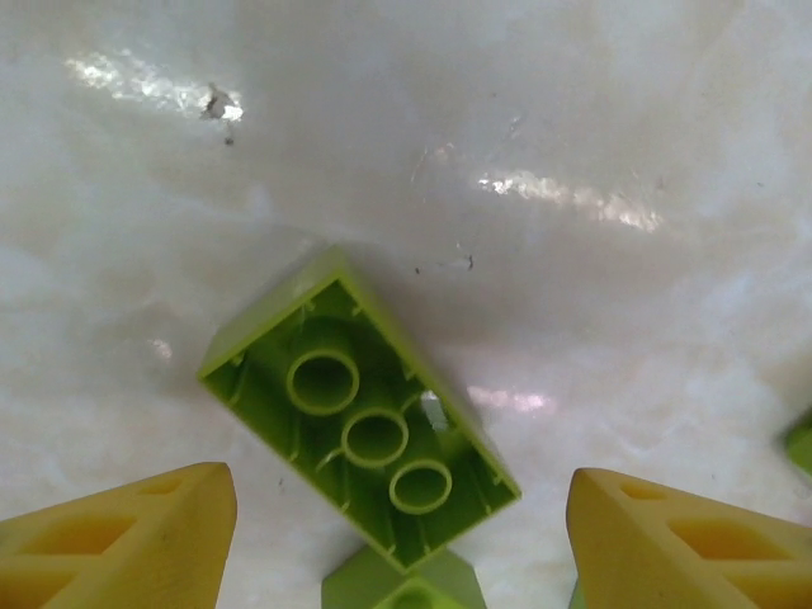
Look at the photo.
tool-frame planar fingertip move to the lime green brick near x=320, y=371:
left: 0.6 inches, up: 0.7 inches
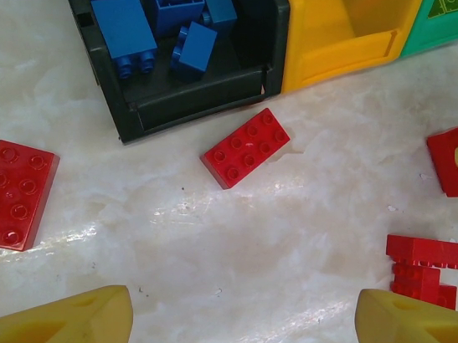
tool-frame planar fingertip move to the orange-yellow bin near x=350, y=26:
right: 3.9 inches, up: 2.8 inches
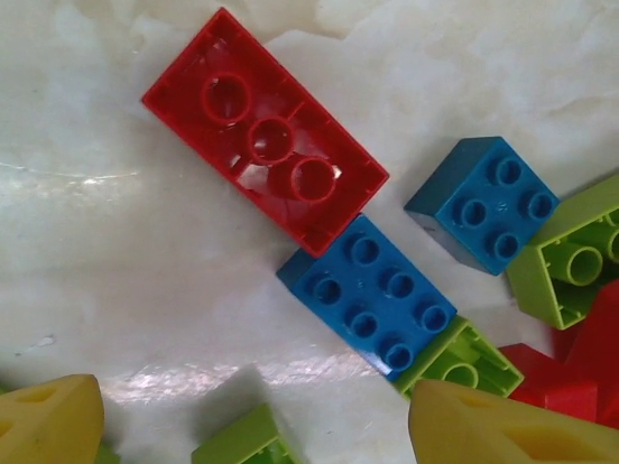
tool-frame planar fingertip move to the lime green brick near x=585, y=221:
right: 4.1 inches, up: 0.6 inches
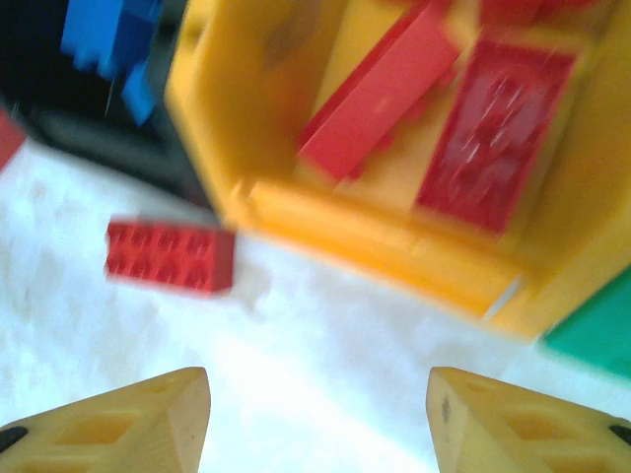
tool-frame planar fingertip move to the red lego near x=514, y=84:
right: 2.6 inches, up: 2.5 inches
